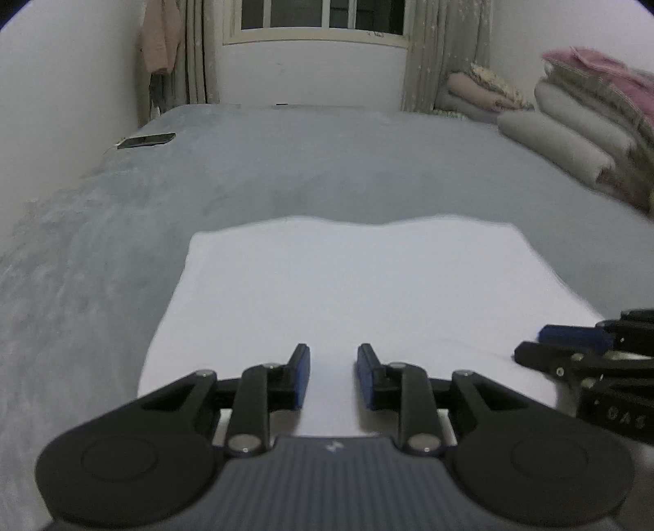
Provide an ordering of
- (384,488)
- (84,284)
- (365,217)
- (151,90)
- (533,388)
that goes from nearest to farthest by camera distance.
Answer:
(384,488), (533,388), (84,284), (365,217), (151,90)

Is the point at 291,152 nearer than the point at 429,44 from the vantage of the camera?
Yes

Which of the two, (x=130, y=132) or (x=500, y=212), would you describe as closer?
(x=500, y=212)

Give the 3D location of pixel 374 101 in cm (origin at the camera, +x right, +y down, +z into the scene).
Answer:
(30.7, -144.0, 212.0)

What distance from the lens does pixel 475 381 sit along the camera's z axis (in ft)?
0.293

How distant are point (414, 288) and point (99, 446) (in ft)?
0.698

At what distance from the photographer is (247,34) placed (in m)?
1.643

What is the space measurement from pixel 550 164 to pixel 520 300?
2.961 feet

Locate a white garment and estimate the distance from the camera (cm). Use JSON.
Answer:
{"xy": [351, 286], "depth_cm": 22.6}

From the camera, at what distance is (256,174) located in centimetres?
44.0

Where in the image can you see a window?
(322, 20)

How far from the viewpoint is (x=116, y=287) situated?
222mm

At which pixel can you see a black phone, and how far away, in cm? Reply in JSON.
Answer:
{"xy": [146, 141], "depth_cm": 65.8}

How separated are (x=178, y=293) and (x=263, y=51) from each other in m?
2.332

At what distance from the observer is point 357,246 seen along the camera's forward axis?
0.887ft

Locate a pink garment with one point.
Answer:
[160, 41]

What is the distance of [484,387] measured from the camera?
86 millimetres

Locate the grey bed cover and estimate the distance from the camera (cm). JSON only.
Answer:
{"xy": [285, 163], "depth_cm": 48.8}

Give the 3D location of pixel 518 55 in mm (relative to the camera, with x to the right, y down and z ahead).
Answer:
(1415, -1748, 1527)

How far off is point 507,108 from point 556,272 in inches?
70.72

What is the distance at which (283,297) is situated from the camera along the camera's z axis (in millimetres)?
218

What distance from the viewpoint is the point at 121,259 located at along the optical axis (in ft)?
0.830
